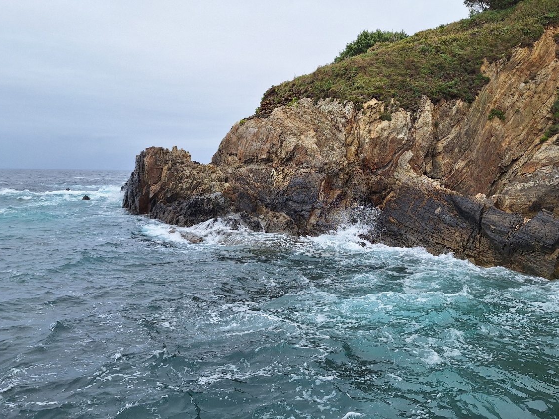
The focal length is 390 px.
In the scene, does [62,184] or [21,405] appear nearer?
[21,405]

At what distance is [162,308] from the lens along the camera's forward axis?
43.7ft

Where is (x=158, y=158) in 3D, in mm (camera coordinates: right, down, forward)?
(-9524, -4027, 30970)

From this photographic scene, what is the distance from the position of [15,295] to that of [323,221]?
15.3m

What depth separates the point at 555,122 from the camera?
23760mm

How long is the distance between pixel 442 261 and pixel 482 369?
978 cm

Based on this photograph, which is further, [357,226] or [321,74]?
[321,74]

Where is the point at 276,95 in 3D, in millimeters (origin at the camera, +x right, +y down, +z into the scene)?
(-205, -9418, 31831)

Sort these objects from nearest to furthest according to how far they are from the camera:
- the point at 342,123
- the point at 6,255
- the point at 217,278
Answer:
the point at 217,278, the point at 6,255, the point at 342,123

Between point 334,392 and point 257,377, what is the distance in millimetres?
1862

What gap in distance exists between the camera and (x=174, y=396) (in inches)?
336

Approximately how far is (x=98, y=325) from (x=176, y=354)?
332 centimetres

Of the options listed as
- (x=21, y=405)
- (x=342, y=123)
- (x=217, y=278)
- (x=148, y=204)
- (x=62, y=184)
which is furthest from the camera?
(x=62, y=184)

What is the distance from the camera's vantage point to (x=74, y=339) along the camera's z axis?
436 inches

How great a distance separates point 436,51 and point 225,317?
27.4 metres

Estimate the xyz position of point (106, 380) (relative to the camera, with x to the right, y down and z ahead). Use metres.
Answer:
(-3.98, 3.95, 9.10)

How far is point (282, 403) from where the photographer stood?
27.0 ft

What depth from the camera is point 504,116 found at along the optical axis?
25223mm

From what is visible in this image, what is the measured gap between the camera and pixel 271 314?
12632 mm

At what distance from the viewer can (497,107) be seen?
25562mm

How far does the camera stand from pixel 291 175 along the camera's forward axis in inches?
984

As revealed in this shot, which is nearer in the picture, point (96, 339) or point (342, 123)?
point (96, 339)

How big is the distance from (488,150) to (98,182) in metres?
74.9
